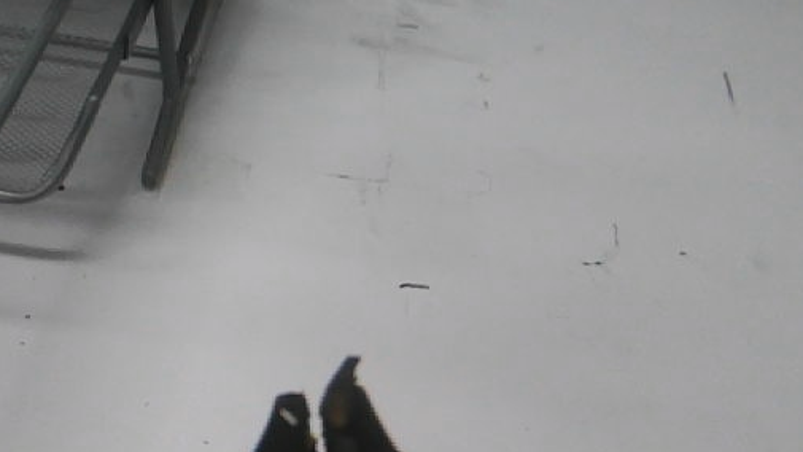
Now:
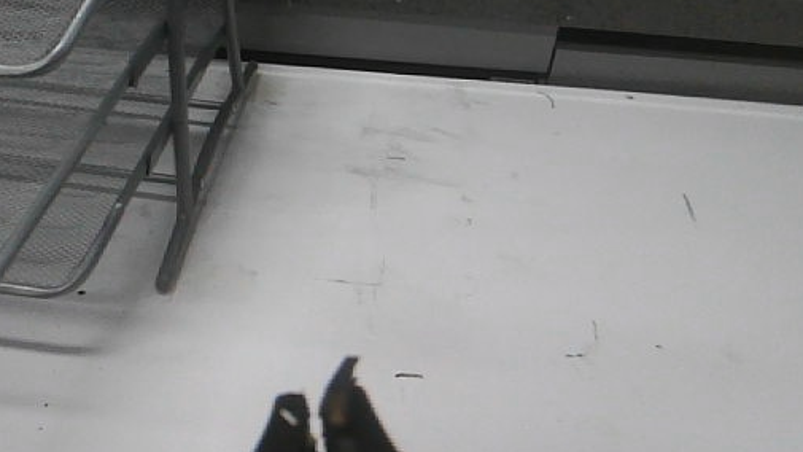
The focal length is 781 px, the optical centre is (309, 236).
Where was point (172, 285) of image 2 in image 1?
[159, 181]
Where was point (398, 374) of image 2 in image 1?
[402, 285]
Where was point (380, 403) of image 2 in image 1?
[382, 317]
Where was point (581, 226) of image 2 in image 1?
[608, 111]
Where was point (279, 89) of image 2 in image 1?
out of view
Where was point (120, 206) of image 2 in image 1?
[95, 98]
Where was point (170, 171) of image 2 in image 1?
[154, 44]
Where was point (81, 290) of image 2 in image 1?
[60, 185]
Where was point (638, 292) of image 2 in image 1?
[666, 189]
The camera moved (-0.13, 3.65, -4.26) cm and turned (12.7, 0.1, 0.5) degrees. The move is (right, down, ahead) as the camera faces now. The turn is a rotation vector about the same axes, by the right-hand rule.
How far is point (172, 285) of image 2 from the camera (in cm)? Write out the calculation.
In image 1: (159, 181)
Lens distortion: small
Without the rotation = (159, 181) rotated by (-12.7, -0.1, -0.5) degrees = (156, 356)
Disparity in y = 356 − 285 = 71 px
Pixels from centre = 356 − 236 = 120 px
Depth = (focal length × move down − pixels from centre × move ahead) / disparity = (781 × 3.65 − 120 × (-4.26)) / 71 = (2850.65 − (-511.2)) / 71 = 3361.85 / 71 = 47.4 cm
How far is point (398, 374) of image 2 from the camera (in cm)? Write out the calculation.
In image 1: (402, 285)
Lens distortion: small
Without the rotation = (402, 285) rotated by (-12.7, -0.1, -0.5) degrees = (405, 463)
Disparity in y = 463 − 374 = 89 px
Pixels from centre = 463 − 236 = 227 px
Depth = (focal length × move down − pixels from centre × move ahead) / disparity = (781 × 3.65 − 227 × (-4.26)) / 89 = (2850.65 − (-967.02)) / 89 = 3817.67 / 89 = 42.9 cm
